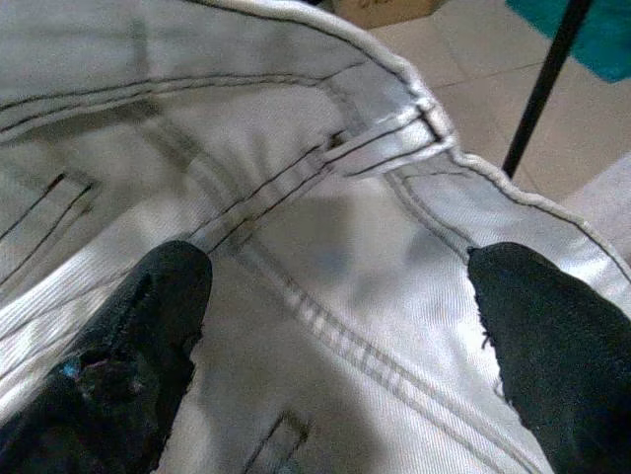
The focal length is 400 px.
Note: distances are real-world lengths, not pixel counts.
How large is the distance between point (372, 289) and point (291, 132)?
0.06 metres

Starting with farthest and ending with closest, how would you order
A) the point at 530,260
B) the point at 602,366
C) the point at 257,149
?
the point at 257,149 → the point at 530,260 → the point at 602,366

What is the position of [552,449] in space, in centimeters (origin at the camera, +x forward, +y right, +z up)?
(7.0, 4.2, -3.9)

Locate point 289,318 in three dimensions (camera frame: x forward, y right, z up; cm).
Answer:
(12.4, -0.8, -2.7)

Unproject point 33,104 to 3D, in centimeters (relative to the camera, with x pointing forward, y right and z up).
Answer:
(8.3, -5.9, 2.7)

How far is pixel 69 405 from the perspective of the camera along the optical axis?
5.7 cm

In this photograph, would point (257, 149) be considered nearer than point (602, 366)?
No

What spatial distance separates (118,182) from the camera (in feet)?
0.33

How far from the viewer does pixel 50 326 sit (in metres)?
0.09

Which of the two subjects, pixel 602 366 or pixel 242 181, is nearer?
pixel 602 366

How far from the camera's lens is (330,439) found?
0.11 meters

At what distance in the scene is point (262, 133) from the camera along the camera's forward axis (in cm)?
12.1

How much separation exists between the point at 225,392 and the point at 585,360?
80 millimetres

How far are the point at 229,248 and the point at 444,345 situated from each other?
0.244 feet

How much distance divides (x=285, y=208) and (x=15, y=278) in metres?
0.07

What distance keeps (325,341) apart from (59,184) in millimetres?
83

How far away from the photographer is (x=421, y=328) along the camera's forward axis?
12.8 cm

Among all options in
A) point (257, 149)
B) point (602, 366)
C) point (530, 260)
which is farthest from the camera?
point (257, 149)

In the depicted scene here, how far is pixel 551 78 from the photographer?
51.0 centimetres

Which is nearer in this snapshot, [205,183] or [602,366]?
[602,366]

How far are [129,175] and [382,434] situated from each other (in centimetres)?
9.9

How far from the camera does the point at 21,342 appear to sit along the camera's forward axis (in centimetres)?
8.5

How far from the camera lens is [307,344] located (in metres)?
0.12
